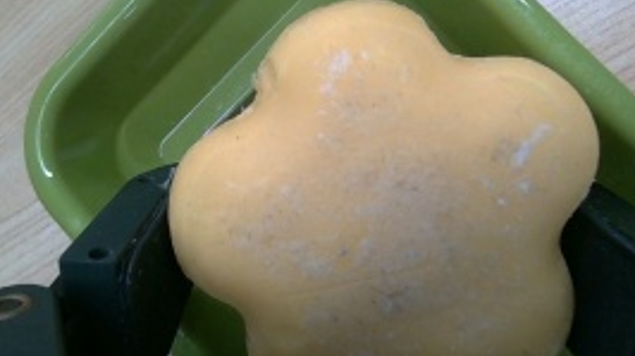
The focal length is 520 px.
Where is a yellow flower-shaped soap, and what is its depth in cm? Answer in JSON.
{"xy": [373, 201], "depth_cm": 6.8}
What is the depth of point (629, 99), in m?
0.090
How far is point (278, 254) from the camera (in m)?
0.069
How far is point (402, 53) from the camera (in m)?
0.068
